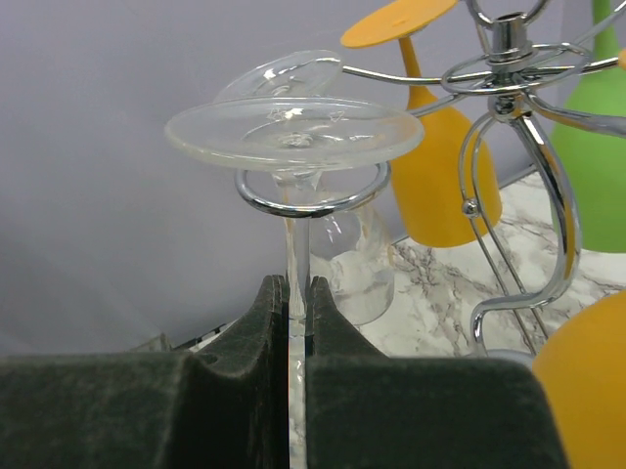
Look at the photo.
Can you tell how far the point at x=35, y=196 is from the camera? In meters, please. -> 0.426 m
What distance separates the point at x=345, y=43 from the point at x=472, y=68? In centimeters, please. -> 9.3 cm
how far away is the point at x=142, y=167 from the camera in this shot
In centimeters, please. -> 45.2 cm
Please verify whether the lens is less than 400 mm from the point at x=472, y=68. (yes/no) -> yes
